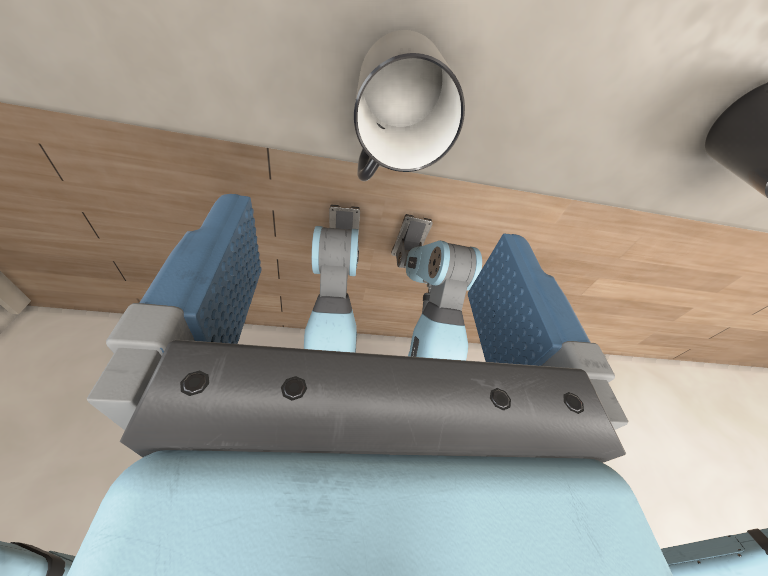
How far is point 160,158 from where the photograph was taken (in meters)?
1.113

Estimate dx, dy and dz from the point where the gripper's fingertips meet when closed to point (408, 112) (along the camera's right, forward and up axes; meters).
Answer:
(0.029, 0.195, 0.168)

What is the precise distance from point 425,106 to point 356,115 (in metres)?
0.112

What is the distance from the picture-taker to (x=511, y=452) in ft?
0.198

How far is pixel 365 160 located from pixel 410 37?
0.354ft

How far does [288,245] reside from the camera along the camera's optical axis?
1430mm

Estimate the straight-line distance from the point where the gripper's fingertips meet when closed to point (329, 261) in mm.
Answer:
696

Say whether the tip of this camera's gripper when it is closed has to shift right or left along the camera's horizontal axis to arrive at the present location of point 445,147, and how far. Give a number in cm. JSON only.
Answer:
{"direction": "right", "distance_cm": 5.6}

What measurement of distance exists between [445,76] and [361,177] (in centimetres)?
11.7

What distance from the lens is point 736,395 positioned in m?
2.257

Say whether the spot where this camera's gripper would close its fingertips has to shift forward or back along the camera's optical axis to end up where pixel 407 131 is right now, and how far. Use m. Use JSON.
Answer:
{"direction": "forward", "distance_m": 0.197}

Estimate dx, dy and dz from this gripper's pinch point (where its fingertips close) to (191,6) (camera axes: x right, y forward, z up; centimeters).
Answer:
(-15.9, 13.4, 22.3)

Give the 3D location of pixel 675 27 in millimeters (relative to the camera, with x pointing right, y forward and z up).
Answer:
(263, 283, 235)

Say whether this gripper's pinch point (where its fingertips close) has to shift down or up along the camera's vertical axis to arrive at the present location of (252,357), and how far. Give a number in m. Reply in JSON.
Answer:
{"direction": "down", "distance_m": 0.029}

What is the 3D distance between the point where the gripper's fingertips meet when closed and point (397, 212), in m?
1.218

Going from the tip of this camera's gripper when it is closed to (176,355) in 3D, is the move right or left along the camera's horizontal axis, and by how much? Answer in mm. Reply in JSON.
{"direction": "left", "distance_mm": 37}

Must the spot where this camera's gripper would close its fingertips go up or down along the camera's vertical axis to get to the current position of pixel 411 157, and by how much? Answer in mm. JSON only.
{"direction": "up", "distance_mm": 107}

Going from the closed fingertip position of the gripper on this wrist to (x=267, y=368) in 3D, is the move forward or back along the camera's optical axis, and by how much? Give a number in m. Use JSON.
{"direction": "back", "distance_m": 0.068}

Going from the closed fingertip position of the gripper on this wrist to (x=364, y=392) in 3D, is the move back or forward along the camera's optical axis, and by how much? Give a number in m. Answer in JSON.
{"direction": "back", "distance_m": 0.068}

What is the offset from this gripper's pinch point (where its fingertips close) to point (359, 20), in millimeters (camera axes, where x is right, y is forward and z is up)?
(-18, 143, 219)
